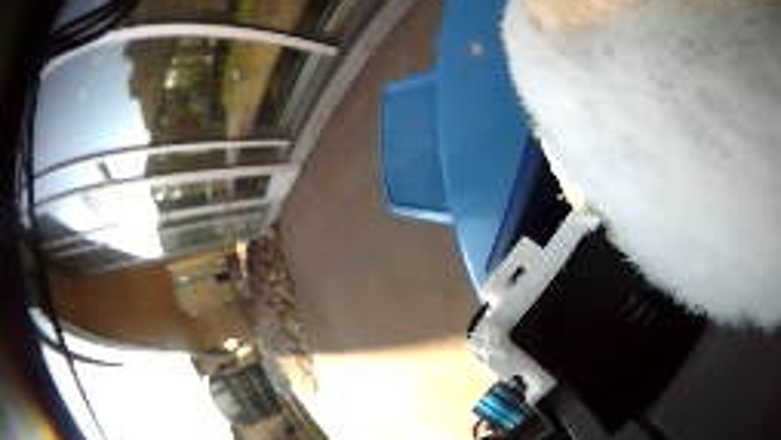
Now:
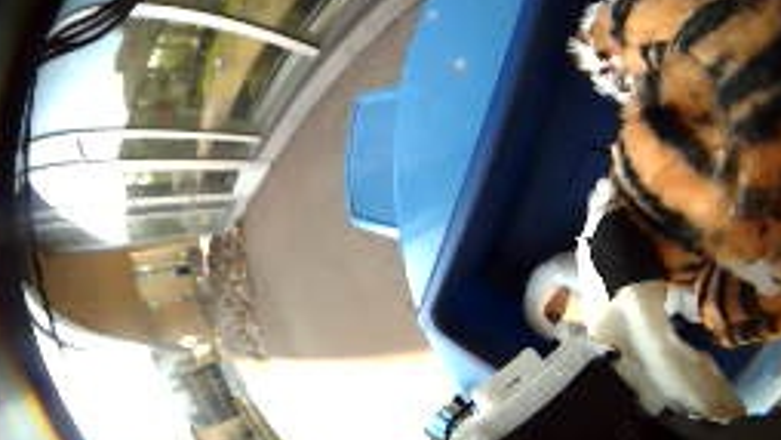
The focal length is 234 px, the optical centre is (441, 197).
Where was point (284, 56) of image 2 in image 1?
[303, 59]
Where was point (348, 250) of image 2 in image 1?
[386, 241]
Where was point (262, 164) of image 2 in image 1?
[294, 166]
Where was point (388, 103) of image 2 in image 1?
[416, 90]
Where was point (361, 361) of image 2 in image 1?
[404, 349]
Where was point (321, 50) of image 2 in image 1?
[340, 48]
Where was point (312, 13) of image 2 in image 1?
[325, 13]
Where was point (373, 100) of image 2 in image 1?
[401, 88]
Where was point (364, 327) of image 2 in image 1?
[406, 315]
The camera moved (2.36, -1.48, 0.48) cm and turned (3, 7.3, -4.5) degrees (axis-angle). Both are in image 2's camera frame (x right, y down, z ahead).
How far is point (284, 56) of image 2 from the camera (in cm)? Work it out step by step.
Match in image 1: (303, 59)
Lens distortion: too large to triangulate
Depth ≈ 134.4 cm
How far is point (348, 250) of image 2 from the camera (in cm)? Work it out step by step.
Match in image 1: (386, 241)
Lens distortion: small
Corrected for the turn = (386, 241) rotated by (-3, -7.3, 4.5) degrees = (349, 250)
Parallax in x = 349 - 348 = 1 px, too small to triangulate
Depth ≈ 153.6 cm
